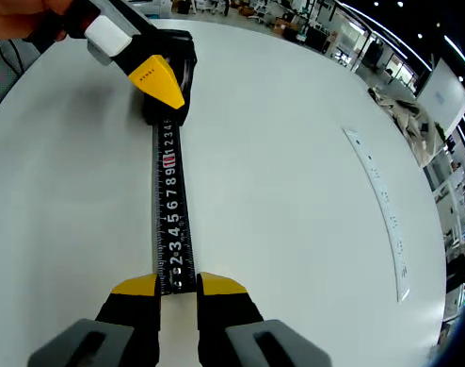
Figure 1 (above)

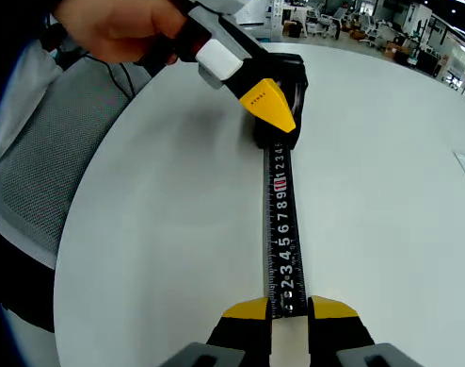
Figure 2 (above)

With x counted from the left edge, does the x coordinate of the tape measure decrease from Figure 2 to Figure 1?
yes
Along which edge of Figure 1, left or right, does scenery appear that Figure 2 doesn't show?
right
